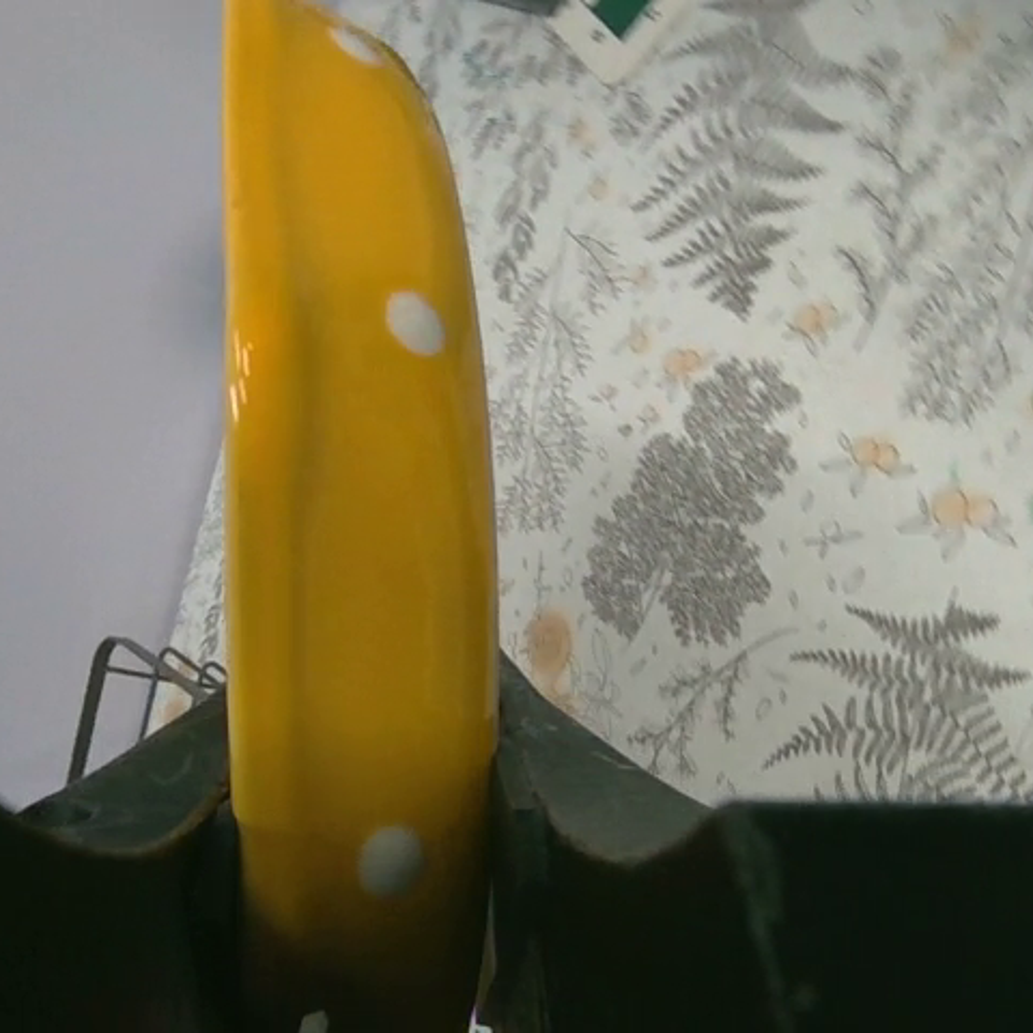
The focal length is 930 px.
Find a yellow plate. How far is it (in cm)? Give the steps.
Position in the image: (354, 390)
Opposite edges: (227, 516), (493, 516)
Size in pixels = 493 − 227 = 266 px
Actual size ≈ 2.5 cm
Depth = focal length × actual size ÷ size in pixels = 930 × 2.5 ÷ 266 = 8.7 cm
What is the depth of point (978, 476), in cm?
31.3
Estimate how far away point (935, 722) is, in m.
0.31
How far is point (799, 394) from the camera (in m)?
0.37
